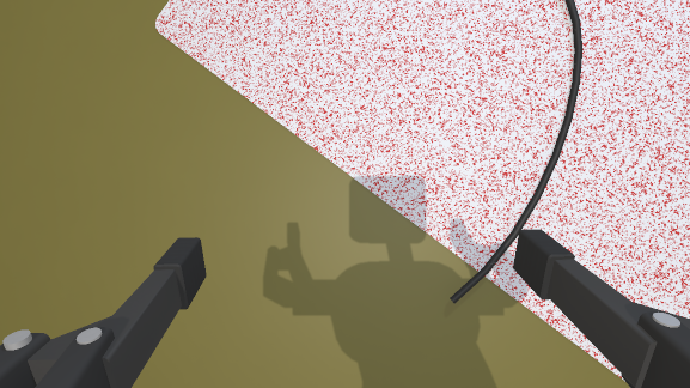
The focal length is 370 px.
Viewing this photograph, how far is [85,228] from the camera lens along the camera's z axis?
0.334m

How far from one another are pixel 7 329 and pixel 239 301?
22.6 cm

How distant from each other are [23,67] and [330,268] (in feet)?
1.172

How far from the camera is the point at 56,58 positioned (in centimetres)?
35.1

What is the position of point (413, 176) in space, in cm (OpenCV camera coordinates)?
(5.7, -1.4, 30.8)

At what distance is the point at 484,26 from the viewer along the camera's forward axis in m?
0.313

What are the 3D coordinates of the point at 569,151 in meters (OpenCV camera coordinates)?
(0.179, -0.034, 0.298)

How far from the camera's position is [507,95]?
0.307 m

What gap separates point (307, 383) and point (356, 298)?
0.082m

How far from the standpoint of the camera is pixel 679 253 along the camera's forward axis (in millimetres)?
285

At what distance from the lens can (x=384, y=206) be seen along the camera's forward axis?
1.015 feet

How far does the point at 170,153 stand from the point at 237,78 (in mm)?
91

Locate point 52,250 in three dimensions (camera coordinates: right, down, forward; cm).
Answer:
(-27.3, 5.3, 33.5)

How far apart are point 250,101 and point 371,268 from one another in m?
0.181

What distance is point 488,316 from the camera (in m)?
0.295

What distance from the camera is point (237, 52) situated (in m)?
0.333

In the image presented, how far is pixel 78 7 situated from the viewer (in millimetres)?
353
